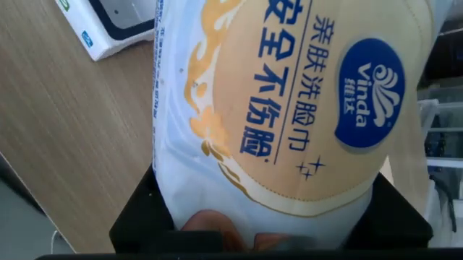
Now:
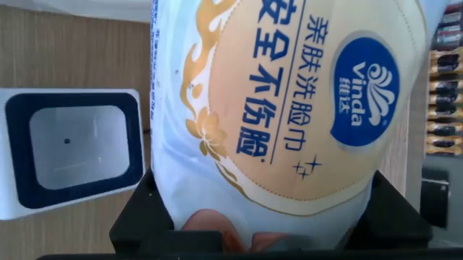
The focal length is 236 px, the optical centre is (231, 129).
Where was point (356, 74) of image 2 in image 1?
moved
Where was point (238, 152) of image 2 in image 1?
moved
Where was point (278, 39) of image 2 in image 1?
moved
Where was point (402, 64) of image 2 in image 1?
moved
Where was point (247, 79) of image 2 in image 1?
moved
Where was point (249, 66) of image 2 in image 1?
moved
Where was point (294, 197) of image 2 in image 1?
moved
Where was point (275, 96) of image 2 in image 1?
moved
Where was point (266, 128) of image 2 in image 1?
moved
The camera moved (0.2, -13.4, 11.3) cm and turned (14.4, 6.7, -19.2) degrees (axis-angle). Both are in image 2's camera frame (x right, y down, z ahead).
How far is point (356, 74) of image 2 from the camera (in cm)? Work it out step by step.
Same point in image 1: it moved, so can't triangulate
Estimated depth ≈ 5.8 cm
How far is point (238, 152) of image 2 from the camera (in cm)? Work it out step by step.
Same point in image 1: it moved, so can't triangulate
Estimated depth ≈ 6.0 cm
